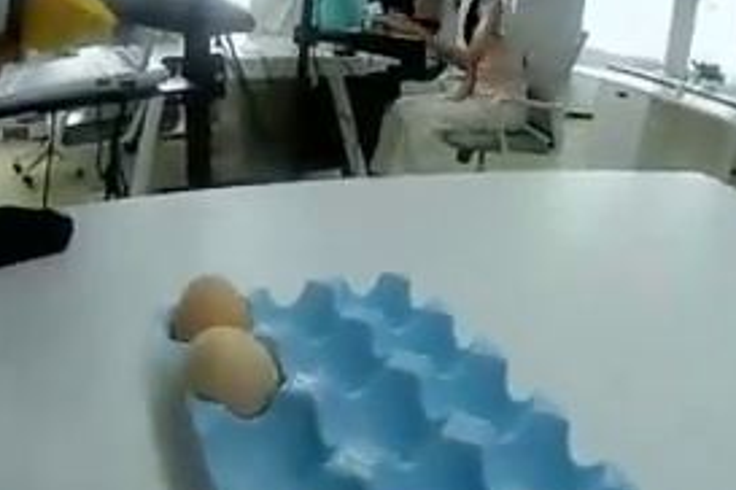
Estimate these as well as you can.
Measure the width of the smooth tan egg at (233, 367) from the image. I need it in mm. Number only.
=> 39
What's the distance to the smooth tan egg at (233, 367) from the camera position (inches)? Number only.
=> 8.7
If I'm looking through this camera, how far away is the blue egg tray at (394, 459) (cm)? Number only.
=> 20.9
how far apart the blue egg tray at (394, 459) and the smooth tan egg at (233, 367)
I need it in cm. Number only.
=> 7.3
